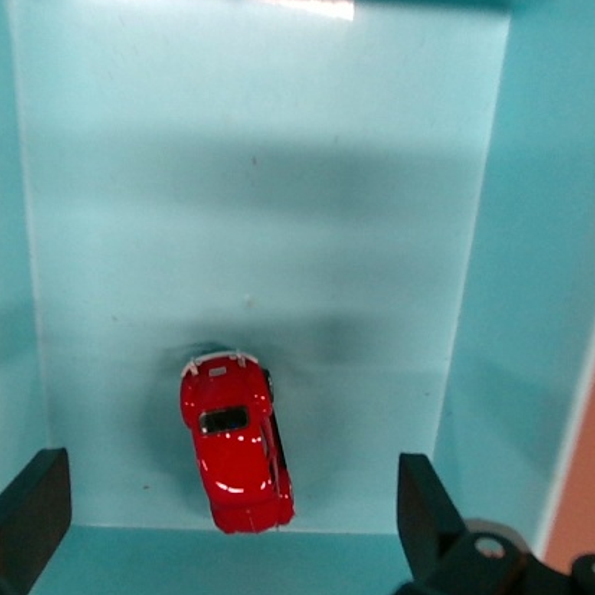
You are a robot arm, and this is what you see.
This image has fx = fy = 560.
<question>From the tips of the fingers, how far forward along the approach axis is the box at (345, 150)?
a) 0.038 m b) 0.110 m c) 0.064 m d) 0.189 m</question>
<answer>b</answer>
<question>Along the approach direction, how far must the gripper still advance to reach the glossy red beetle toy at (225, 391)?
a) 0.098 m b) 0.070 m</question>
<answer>a</answer>
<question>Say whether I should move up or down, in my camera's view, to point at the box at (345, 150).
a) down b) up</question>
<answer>b</answer>
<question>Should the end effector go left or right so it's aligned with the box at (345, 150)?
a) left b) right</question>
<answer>b</answer>
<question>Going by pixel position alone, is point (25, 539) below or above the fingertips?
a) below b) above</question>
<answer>a</answer>
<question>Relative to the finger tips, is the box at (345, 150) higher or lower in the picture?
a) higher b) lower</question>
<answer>a</answer>
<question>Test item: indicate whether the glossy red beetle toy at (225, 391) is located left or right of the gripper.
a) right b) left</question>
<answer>b</answer>
